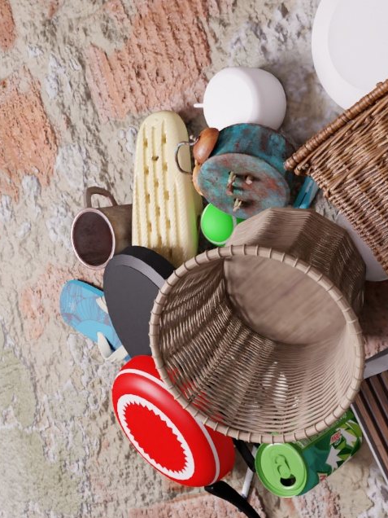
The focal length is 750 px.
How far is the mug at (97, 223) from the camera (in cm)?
110.5
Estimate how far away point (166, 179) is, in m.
1.009
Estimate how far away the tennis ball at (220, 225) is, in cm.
101.1
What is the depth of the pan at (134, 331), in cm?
102.1
